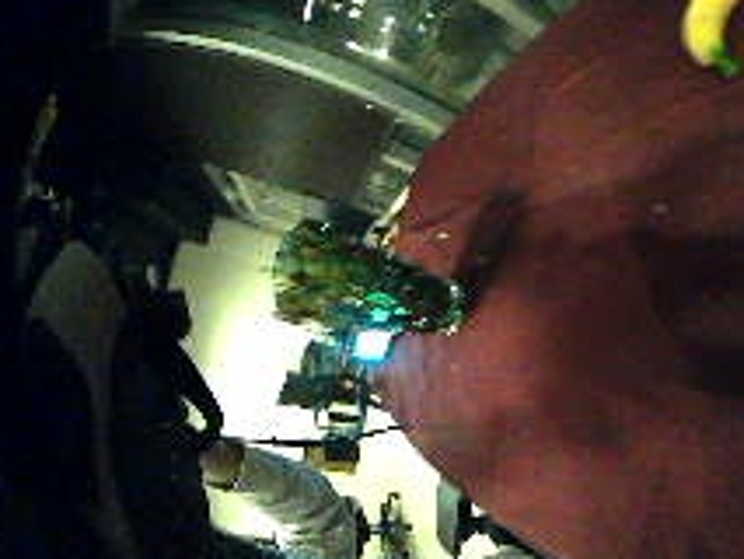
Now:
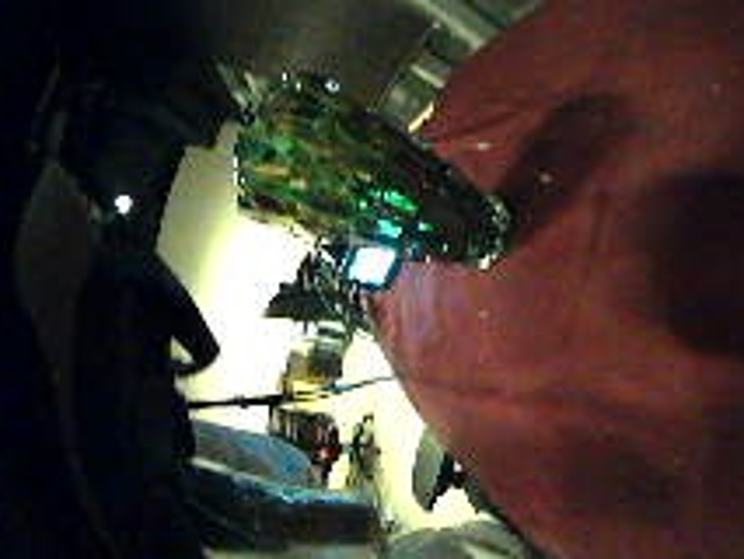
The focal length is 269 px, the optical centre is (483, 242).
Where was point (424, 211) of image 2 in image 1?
[402, 300]
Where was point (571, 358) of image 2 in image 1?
[514, 385]
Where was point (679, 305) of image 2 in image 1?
[569, 336]
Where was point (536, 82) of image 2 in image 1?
[476, 177]
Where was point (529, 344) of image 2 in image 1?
[489, 382]
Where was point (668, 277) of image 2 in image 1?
[561, 318]
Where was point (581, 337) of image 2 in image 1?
[518, 369]
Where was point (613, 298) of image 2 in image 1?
[532, 339]
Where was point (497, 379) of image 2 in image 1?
[474, 413]
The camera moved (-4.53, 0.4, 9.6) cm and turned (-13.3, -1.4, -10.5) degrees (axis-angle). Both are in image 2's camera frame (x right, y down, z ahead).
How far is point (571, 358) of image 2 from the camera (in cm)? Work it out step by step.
Match in image 1: (514, 385)
Lens distortion: too large to triangulate
Depth ≈ 17.4 cm
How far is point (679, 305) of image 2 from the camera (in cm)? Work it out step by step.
Match in image 1: (569, 336)
Lens distortion: too large to triangulate
Depth ≈ 13.1 cm
